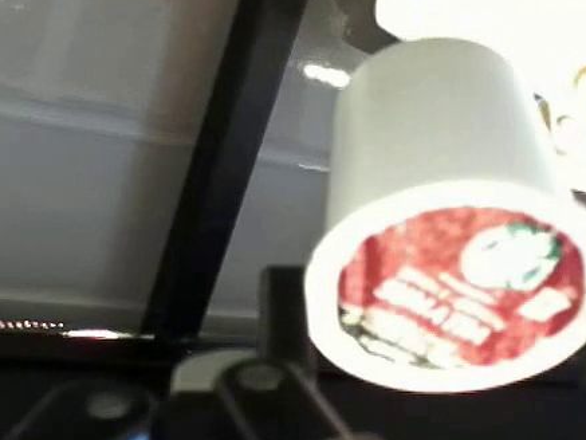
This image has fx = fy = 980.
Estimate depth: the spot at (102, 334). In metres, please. About 0.555 m
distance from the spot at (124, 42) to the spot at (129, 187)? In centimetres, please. About 8.2 cm
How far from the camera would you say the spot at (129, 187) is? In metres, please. About 0.532 m
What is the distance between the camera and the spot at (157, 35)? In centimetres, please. About 49.8 cm
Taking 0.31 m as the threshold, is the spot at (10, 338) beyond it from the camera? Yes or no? Yes
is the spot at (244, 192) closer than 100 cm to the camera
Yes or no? Yes
